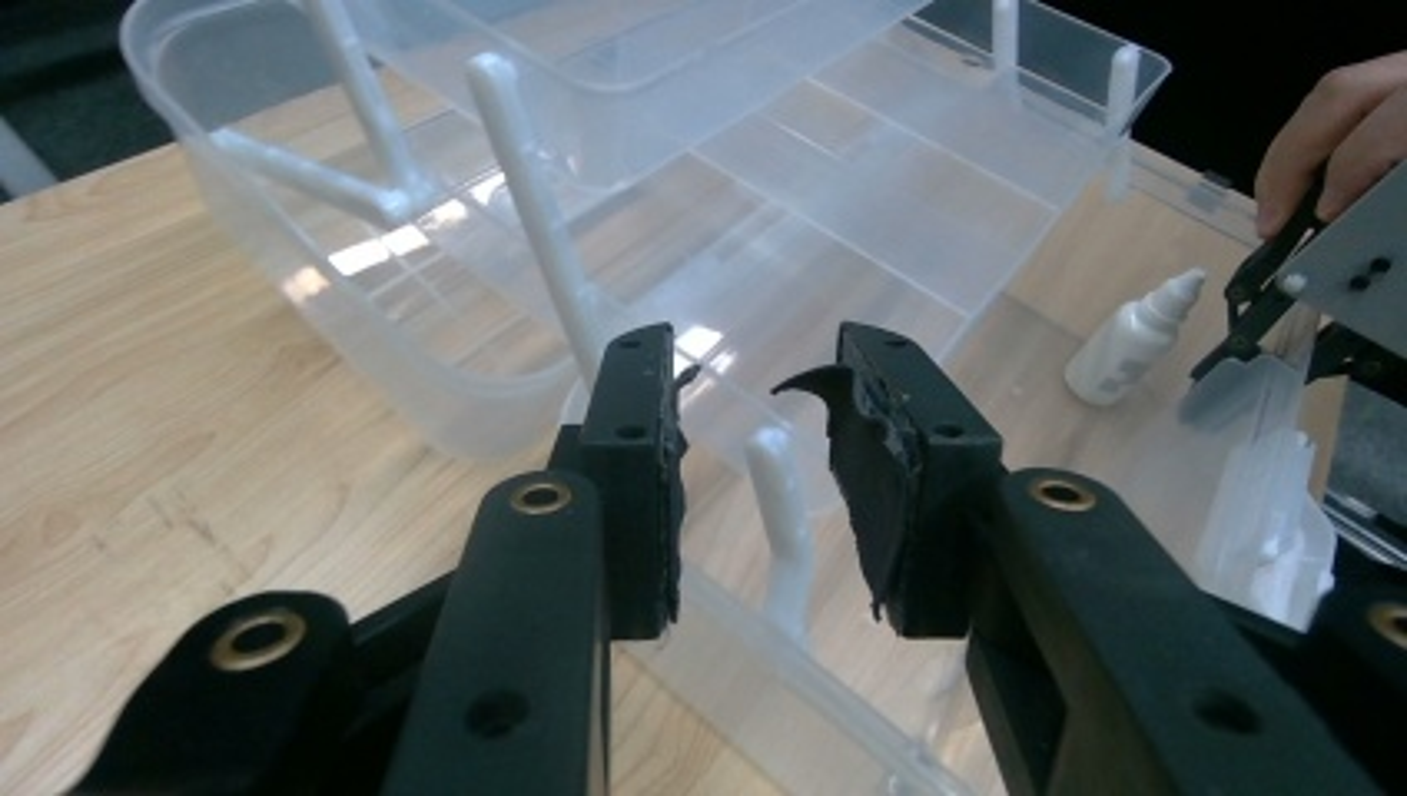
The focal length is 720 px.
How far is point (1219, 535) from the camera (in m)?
0.236
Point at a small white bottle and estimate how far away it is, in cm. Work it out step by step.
Location: (1133, 333)
Opposite edges: (1076, 396), (1203, 269)
Apparent size = √((1203 - 1076)² + (396 - 269)²) = 180 px
True size ≈ 8.8 cm
Depth = focal length × true size / apparent size = 720 × 8.8 / 180 = 35.2 cm
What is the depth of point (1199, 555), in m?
0.238
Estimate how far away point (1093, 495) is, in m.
0.073
